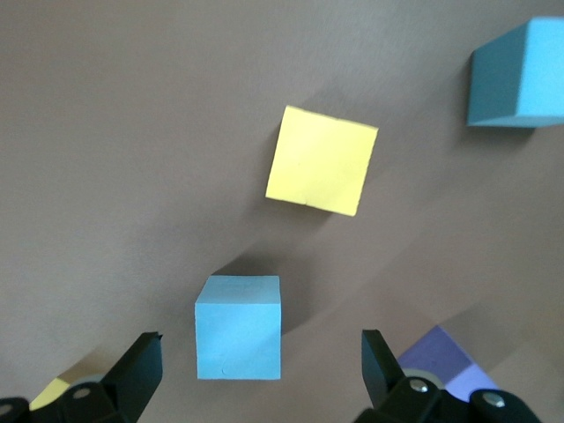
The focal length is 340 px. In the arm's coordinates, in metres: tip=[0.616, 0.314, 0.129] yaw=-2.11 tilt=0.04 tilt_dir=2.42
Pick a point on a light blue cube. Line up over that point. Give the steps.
Light blue cube: at (238, 307)
Where the gripper would land: (271, 258)
Offset right in the image ≈ -0.021 m
Offset up in the image ≈ -0.017 m
Image right, in the arm's axes = (cos(yaw), sin(yaw)) = (cos(-2.11), sin(-2.11)) = (-0.513, -0.858)
Image up, in the arm's axes = (-sin(yaw), cos(yaw)) = (0.858, -0.513)
Move = offset right * image right + offset up * image up = -0.021 * (-0.513, -0.858) + (-0.017) * (0.858, -0.513) = (-0.004, 0.027) m
New position = tip + move = (0.616, 0.314) + (-0.004, 0.027) = (0.612, 0.341) m
Length of the move = sqrt((-0.004)^2 + 0.027^2) = 0.027 m
Lined up already (within 0.02 m)? 0.027 >= 0.02, so no
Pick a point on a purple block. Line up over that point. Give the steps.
Purple block: at (435, 354)
Where the gripper would land: (271, 258)
Offset right in the image ≈ 0.138 m
Offset up in the image ≈ -0.079 m
Image right, in the arm's axes = (cos(yaw), sin(yaw)) = (cos(-2.11), sin(-2.11)) = (-0.513, -0.858)
Image up, in the arm's axes = (-sin(yaw), cos(yaw)) = (0.858, -0.513)
Move = offset right * image right + offset up * image up = 0.138 * (-0.513, -0.858) + (-0.079) * (0.858, -0.513) = (-0.139, -0.078) m
New position = tip + move = (0.616, 0.314) + (-0.139, -0.078) = (0.477, 0.236) m
Length of the move = sqrt((-0.139)^2 + (-0.078)^2) = 0.159 m
Lined up already (within 0.02 m)? 0.159 >= 0.02, so no
